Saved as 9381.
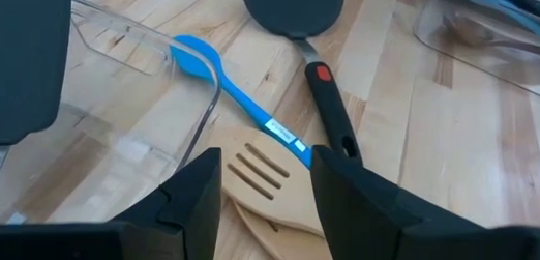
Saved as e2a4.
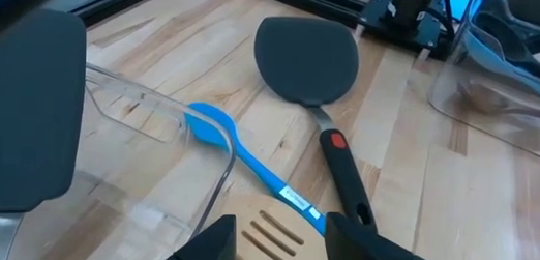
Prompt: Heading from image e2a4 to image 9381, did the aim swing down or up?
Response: Down.

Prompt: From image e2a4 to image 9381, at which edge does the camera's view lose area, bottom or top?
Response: Top.

